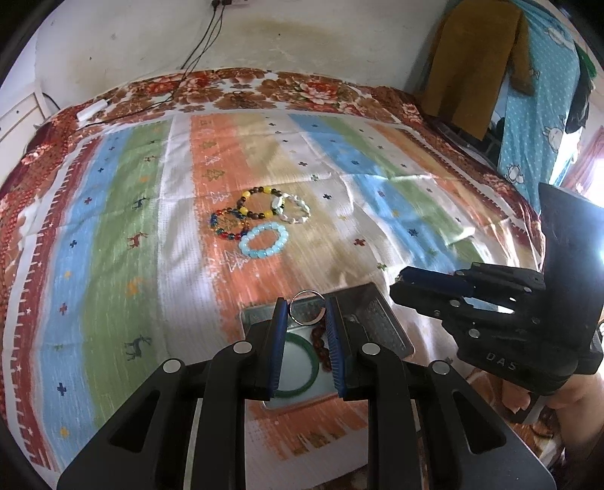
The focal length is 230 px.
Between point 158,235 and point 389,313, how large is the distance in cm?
32.2

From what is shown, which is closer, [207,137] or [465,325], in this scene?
[465,325]

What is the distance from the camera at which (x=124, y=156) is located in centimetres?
39.6

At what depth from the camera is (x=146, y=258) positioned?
264 millimetres

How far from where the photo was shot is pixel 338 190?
449 mm

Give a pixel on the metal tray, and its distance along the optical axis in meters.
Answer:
(381, 320), 0.215 meters

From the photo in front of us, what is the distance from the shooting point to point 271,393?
6.8 cm

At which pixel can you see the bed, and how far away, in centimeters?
(113,234), 27.1 centimeters

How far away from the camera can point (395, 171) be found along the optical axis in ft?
1.895

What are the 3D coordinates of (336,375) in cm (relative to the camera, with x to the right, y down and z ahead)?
(1.1, 4.6, 7.5)

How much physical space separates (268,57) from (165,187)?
89.3cm

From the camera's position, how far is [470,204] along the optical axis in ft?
1.913

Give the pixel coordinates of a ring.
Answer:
(308,298)

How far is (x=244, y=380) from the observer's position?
6.7cm

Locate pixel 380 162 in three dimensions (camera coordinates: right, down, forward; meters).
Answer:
(0.208, -0.243, 0.594)

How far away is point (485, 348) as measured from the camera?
8.3cm

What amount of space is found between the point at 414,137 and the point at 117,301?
116.6 cm

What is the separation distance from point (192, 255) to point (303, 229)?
173 mm

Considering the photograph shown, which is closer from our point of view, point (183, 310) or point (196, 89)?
point (183, 310)

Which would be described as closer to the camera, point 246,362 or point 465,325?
point 246,362
